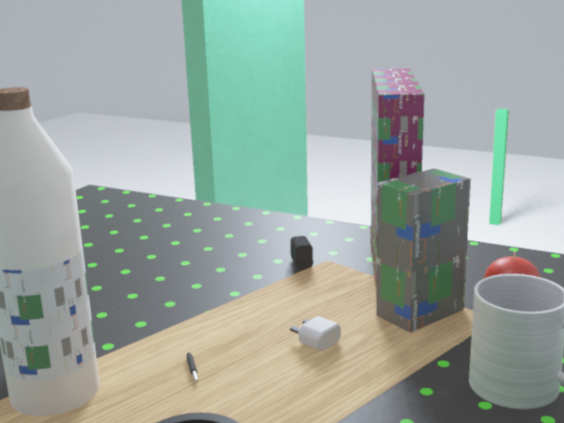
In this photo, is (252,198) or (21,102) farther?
(252,198)

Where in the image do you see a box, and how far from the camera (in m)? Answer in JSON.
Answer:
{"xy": [421, 248], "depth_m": 0.857}

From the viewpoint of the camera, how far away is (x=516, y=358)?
717mm

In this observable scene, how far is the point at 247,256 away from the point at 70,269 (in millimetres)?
424

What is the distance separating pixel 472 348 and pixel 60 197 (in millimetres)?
425

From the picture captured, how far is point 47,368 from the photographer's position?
2.418ft

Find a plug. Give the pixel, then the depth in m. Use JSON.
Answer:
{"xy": [302, 252], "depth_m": 1.063}

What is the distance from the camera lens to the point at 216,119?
95.98 inches

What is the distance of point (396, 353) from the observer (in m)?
0.842

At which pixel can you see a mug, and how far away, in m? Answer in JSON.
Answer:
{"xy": [523, 341], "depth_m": 0.709}

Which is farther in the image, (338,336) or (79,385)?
(338,336)

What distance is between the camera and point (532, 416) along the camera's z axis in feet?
2.364

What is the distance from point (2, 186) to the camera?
0.677m

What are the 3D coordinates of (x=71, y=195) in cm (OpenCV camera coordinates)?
(-19.6, -1.4, 71.9)

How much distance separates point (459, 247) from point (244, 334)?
0.274m

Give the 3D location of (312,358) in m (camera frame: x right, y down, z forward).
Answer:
(0.033, 0.162, 0.837)

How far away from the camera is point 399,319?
0.894 metres

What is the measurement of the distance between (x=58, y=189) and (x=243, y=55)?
1.904 metres

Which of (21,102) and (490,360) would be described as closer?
(21,102)

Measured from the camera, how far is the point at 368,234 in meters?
1.193
